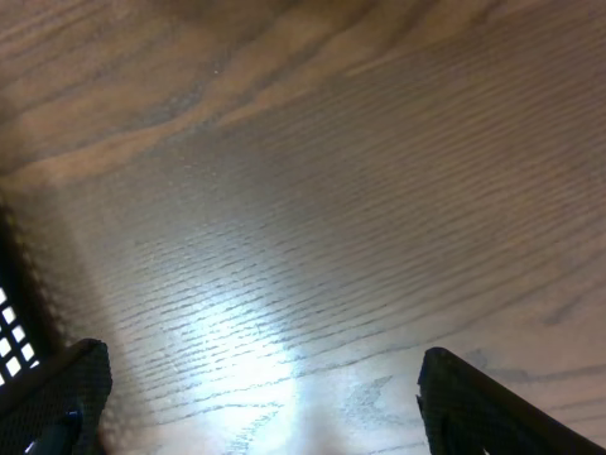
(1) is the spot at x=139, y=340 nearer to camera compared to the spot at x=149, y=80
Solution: no
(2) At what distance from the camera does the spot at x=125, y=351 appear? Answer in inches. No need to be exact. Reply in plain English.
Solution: It's 10 inches away.
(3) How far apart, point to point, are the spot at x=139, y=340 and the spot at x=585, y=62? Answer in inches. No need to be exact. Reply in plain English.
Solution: Around 12 inches.
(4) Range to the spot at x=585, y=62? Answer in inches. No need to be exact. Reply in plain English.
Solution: Looks like 9 inches.
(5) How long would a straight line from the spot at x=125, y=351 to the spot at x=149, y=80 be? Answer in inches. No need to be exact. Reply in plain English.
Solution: Somewhere around 7 inches.
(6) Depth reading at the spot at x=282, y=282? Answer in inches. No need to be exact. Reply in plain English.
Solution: Around 10 inches.
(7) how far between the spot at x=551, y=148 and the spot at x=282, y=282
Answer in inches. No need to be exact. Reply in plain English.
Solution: 7 inches or so.
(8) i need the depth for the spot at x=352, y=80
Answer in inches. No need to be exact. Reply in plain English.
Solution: Estimated at 9 inches.
